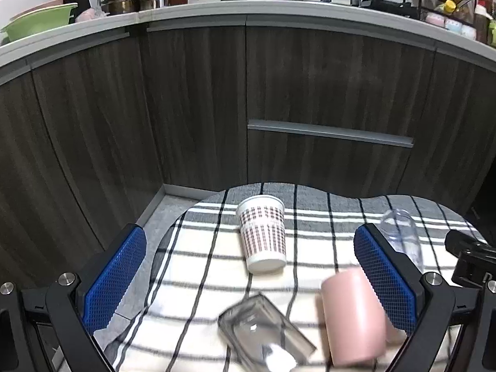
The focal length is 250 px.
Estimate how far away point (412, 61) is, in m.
0.610
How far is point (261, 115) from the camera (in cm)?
82.6
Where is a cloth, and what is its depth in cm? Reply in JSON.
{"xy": [174, 358], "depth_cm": 20.8}
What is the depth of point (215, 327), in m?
0.248
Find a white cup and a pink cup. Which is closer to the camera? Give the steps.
White cup: at (260, 215), depth ~ 32.8 cm
Pink cup: at (354, 313), depth ~ 20.5 cm
Compare the depths: 20.5 < 32.8
Closer to the camera: pink cup
